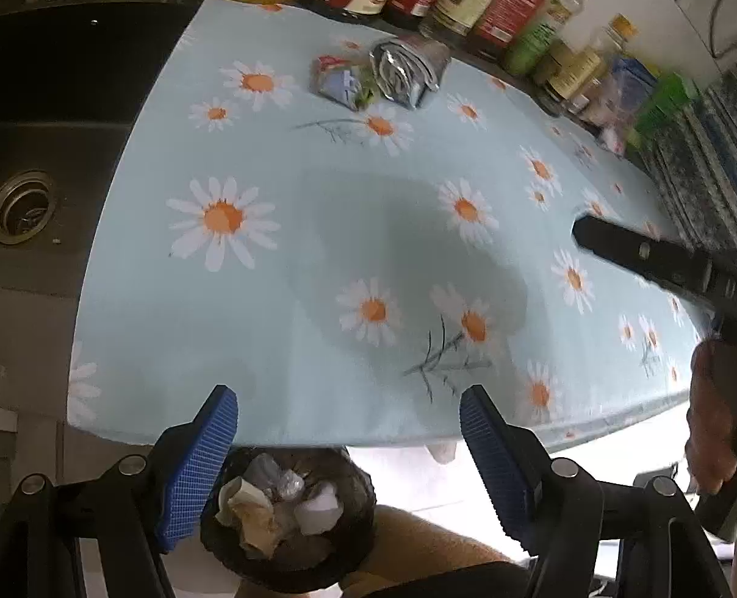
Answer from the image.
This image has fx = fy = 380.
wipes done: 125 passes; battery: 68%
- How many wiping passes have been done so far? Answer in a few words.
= 125 passes
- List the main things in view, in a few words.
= Flowered tablecloth, bottles, packets, bin, gripper jaws
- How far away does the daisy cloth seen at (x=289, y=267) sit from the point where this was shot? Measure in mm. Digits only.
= 210
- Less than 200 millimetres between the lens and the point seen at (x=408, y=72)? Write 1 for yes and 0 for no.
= 0
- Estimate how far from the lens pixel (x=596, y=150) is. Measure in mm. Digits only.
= 499
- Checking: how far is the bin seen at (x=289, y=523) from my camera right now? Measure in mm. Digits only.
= 504
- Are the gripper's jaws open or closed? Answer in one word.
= Open
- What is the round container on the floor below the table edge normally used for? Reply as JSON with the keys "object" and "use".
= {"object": "bin", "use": "holding rubbish"}
